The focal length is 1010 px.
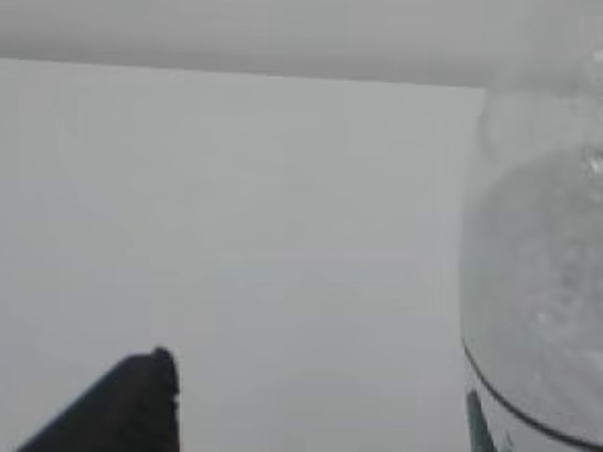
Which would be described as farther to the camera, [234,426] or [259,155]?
[259,155]

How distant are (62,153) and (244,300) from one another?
15.3 cm

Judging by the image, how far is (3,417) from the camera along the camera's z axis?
36.3 cm

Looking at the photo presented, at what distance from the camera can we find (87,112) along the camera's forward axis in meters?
0.53

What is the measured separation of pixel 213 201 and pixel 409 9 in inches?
5.40

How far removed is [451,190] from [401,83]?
0.10 metres

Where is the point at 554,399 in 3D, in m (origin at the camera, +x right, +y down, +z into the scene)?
(0.043, 0.030, 0.172)

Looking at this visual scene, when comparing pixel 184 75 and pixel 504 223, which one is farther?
pixel 184 75

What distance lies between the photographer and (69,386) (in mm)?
372

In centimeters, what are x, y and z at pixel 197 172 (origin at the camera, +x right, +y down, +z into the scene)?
(-4.8, -2.5, 47.4)

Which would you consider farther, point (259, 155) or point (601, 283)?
point (259, 155)

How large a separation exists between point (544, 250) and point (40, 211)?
33.9 centimetres

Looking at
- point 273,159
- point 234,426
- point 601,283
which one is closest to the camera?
point 601,283

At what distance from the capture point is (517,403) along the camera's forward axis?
17.9 cm

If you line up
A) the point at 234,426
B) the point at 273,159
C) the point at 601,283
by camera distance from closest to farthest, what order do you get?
the point at 601,283, the point at 234,426, the point at 273,159

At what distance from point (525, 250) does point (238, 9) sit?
38.3 centimetres

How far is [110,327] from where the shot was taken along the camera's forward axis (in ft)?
1.29

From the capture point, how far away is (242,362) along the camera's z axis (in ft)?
1.21

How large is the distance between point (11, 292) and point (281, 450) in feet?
0.48

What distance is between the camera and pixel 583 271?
0.521 ft

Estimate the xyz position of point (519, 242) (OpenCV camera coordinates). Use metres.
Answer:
(0.036, 0.003, 0.163)

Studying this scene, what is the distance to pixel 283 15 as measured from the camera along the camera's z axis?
1.694 feet

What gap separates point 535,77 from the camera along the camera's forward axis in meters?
0.49
